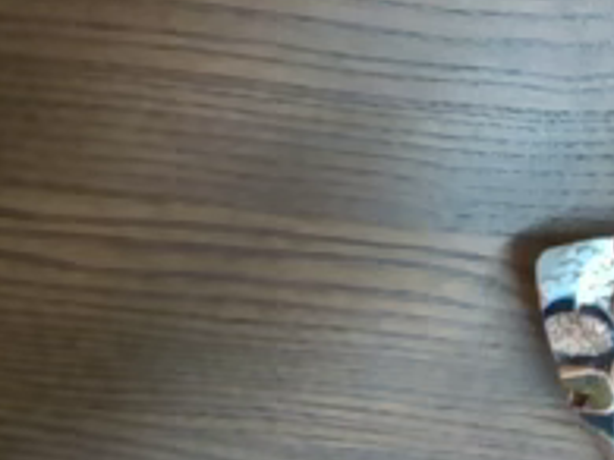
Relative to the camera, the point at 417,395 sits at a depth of 0.323 m.
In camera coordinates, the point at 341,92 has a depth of 0.310 m.
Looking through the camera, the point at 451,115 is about 0.310 m away.
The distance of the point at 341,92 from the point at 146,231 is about 0.073 m.
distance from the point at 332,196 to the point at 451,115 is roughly 0.044 m
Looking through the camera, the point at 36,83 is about 0.311 m away.
